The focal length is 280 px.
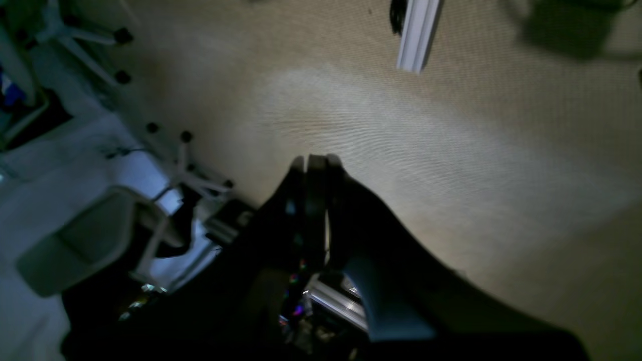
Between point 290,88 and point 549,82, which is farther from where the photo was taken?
point 290,88

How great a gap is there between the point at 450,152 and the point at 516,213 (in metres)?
0.28

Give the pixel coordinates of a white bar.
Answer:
(419,35)

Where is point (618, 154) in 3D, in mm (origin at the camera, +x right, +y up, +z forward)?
(672, 59, 611)

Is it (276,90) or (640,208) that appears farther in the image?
(276,90)

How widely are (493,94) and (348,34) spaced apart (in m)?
0.39

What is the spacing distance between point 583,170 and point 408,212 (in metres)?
0.53

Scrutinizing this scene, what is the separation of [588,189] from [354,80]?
67.2 centimetres

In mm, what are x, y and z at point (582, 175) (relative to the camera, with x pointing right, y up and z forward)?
(650, 13, 675)

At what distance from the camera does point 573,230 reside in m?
0.78

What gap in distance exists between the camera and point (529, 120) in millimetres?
656

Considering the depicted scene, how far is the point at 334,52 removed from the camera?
77.8 cm

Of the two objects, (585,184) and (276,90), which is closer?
(585,184)

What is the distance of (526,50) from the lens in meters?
0.57

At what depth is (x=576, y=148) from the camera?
0.64 metres

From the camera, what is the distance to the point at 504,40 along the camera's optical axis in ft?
1.90

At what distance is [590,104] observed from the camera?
58.1 cm

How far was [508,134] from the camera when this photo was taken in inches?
27.55
